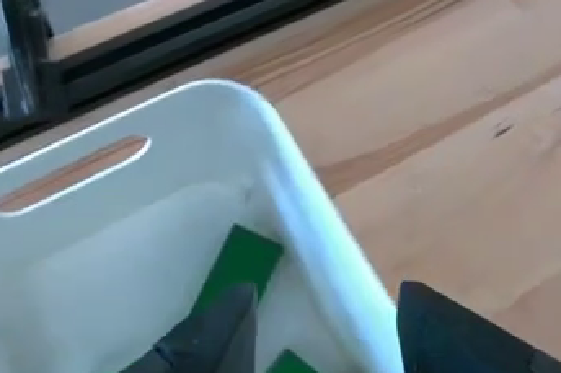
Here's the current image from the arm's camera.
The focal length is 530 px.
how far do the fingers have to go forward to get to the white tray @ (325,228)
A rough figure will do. 0.07 meters
